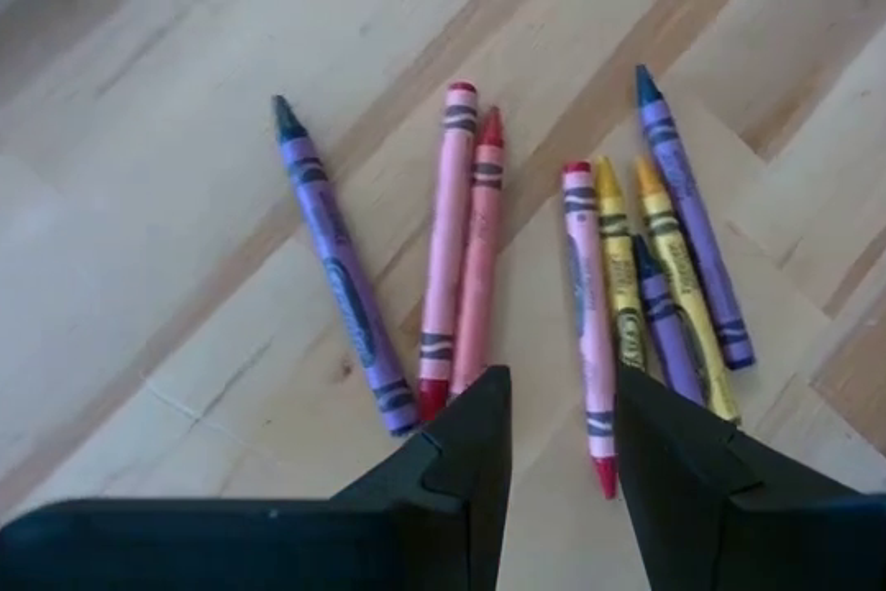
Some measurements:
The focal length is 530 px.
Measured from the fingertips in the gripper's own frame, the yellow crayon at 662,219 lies 3.0cm to the right, 2.6cm up and 5.2cm forward.
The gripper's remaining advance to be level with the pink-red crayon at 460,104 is 5.4cm.
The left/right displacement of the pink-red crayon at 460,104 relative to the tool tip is 2.5cm to the left.
